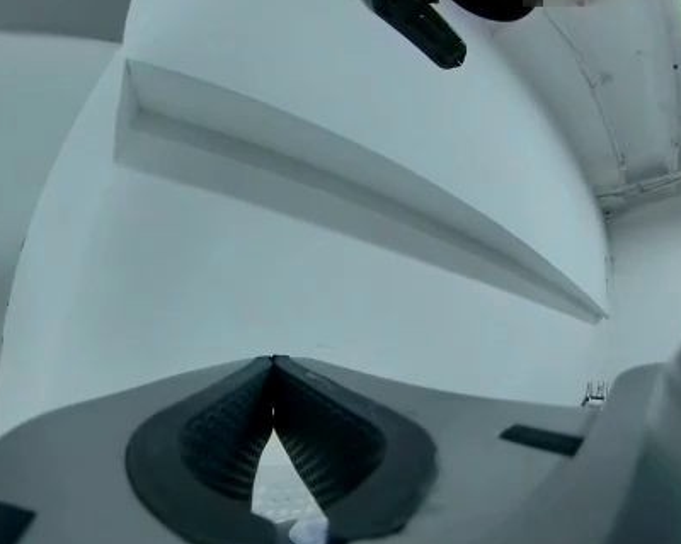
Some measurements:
pixel (x=269, y=206) range from camera - 549 millimetres
pixel (x=385, y=306) z-depth - 728 millimetres
pixel (x=62, y=147) camera range - 185 millimetres
pixel (x=210, y=300) depth estimate - 476 millimetres
pixel (x=123, y=305) range from camera - 378 millimetres
sensor-to-pixel (x=74, y=320) distance - 321 millimetres
pixel (x=385, y=306) to pixel (x=269, y=206) straight line - 410 millimetres
dist pixel (x=123, y=305) to pixel (x=210, y=300) - 175 millimetres
